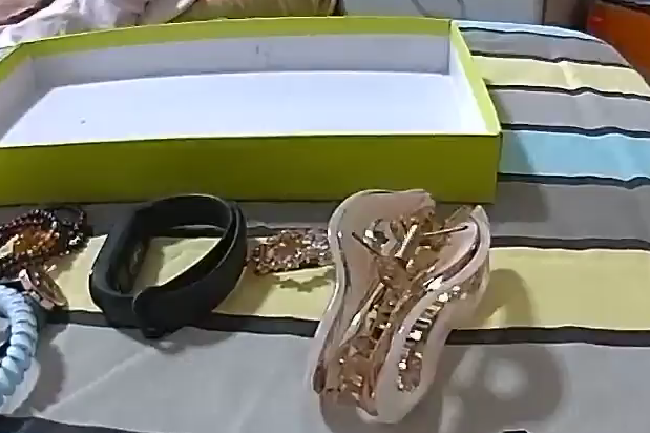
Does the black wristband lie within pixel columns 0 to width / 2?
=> yes
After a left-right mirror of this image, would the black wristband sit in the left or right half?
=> right
